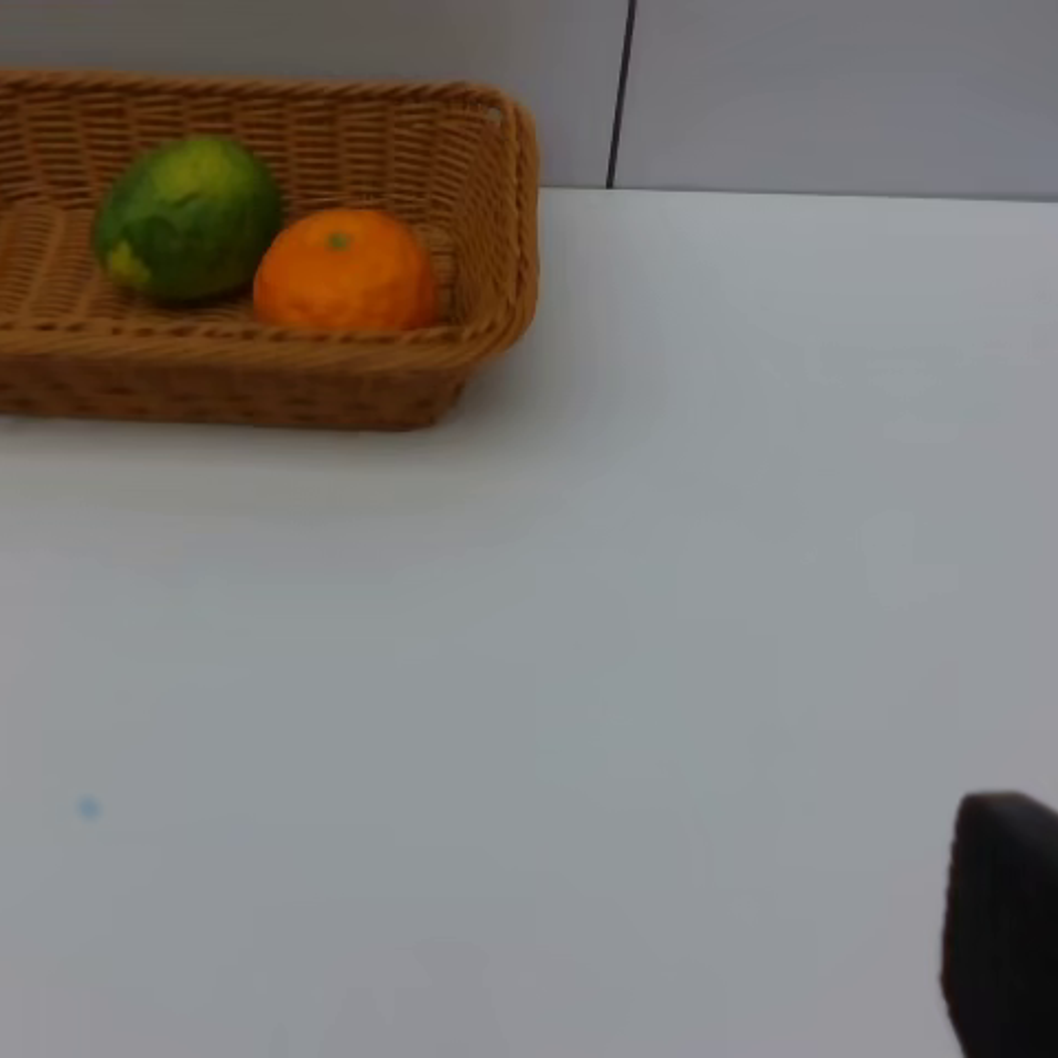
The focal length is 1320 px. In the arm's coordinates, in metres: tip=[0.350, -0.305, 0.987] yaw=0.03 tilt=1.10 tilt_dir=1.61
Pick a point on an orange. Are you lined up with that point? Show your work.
Orange: pixel (344, 270)
Where the gripper would land if lowered straight down: below the image
Offset right in the image: about -0.026 m
Offset up in the image: about 0.366 m
Image right, in the arm's axes = (cos(yaw), sin(yaw)) = (cos(0.03), sin(0.03)) = (1.000, 0.030)
Image up, in the arm's axes = (-sin(yaw), cos(yaw)) = (-0.030, 1.000)
Move = offset right * image right + offset up * image up = -0.026 * (1.000, 0.030) + 0.366 * (-0.030, 1.000) = (-0.037, 0.365) m
New position = tip + move = (0.350, -0.305) + (-0.037, 0.365) = (0.313, 0.060) m
Distance to move = sqrt((-0.037)^2 + 0.365^2) = 0.367 m
Lined up (within 0.02 m)? 0.367 >= 0.02, so no
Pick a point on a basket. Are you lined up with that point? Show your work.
Basket: pixel (164, 375)
Where the gripper would land if lowered straight down: below the image
Offset right in the image: about -0.099 m
Offset up in the image: about 0.334 m
Image right, in the arm's axes = (cos(yaw), sin(yaw)) = (cos(0.03), sin(0.03)) = (1.000, 0.030)
Image up, in the arm's axes = (-sin(yaw), cos(yaw)) = (-0.030, 1.000)
Move = offset right * image right + offset up * image up = -0.099 * (1.000, 0.030) + 0.334 * (-0.030, 1.000) = (-0.109, 0.331) m
New position = tip + move = (0.350, -0.305) + (-0.109, 0.331) = (0.241, 0.026) m
Distance to move = sqrt((-0.109)^2 + 0.331^2) = 0.348 m
Lined up (within 0.02 m)? 0.348 >= 0.02, so no
